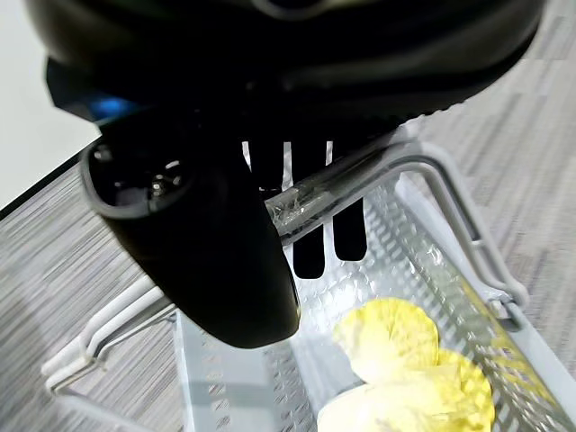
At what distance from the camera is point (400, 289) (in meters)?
0.366

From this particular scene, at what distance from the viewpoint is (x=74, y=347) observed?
14.4cm

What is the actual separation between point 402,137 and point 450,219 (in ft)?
0.155

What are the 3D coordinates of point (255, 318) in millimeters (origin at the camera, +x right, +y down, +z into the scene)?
(-10, 28, 82)

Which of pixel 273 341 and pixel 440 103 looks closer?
pixel 440 103

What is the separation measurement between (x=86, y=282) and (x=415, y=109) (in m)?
1.374

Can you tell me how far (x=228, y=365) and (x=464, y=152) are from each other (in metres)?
0.933

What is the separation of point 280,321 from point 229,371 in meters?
0.230

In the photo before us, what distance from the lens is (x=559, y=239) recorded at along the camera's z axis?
0.605m

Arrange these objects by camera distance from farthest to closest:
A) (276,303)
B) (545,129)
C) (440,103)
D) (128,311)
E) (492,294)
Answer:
(545,129), (492,294), (128,311), (276,303), (440,103)

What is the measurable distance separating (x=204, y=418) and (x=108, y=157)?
0.264 m

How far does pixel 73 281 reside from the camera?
114.6 cm

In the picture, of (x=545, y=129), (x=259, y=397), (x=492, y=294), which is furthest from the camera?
(x=545, y=129)

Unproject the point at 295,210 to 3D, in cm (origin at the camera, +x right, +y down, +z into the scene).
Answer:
(0.3, -0.5, 9.0)

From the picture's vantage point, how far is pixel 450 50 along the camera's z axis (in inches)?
1.98

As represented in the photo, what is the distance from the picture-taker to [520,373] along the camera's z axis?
0.175 m

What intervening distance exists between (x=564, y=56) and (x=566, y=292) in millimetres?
1029

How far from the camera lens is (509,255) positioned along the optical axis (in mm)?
622

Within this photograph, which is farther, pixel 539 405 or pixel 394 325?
pixel 394 325

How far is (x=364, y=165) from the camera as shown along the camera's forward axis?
89 millimetres

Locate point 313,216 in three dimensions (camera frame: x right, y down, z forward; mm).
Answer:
(9, -3, 91)

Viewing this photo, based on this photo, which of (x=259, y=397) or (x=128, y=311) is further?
(x=259, y=397)

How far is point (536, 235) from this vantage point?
628mm
